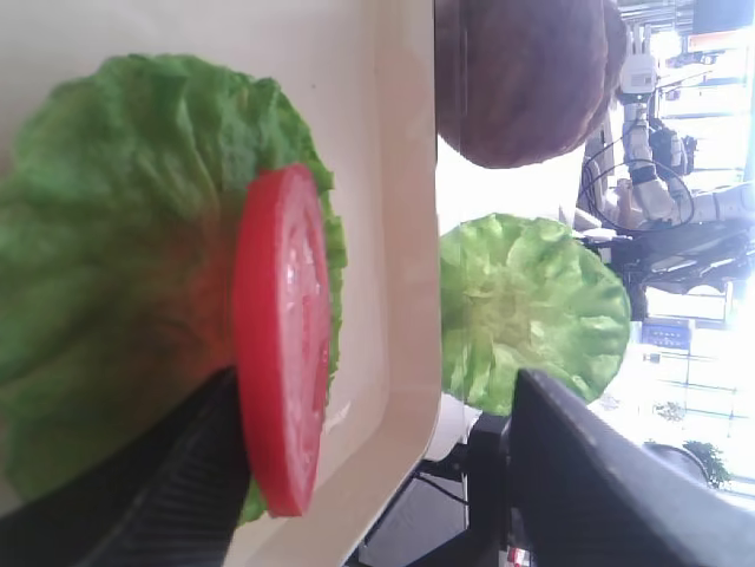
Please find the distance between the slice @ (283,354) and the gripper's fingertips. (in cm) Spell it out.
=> three centimetres
